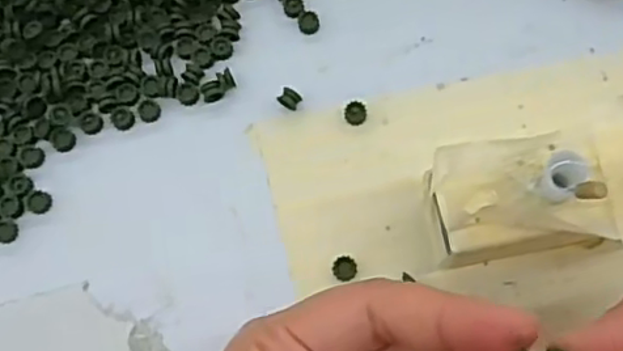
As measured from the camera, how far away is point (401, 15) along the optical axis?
299 millimetres

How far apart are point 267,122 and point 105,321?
0.308ft

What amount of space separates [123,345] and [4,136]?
94 millimetres

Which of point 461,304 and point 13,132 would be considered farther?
point 13,132

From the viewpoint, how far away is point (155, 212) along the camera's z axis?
286 mm

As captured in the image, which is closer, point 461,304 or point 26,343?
point 461,304

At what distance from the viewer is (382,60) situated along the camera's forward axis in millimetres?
295

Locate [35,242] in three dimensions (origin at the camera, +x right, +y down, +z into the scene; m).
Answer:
(-0.103, 0.025, 0.287)

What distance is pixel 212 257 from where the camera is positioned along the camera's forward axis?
0.28m

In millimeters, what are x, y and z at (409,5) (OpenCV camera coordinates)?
(41, -70, 300)

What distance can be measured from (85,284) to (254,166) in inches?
2.95

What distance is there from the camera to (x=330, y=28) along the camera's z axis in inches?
11.79

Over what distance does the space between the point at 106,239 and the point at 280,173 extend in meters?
0.07

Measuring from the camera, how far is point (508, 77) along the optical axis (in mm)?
287

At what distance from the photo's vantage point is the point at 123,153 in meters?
0.29

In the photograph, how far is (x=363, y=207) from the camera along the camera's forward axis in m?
0.28

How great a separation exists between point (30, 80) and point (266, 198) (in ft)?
0.35

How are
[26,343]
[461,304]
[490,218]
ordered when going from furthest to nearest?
[26,343], [490,218], [461,304]

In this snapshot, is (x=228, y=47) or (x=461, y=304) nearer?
(x=461, y=304)

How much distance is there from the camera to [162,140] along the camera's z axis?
0.962 ft

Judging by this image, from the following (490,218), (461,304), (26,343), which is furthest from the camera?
(26,343)

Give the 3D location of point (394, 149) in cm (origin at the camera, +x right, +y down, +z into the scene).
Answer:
(3.2, -1.0, 28.4)

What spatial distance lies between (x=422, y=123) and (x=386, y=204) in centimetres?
3.5
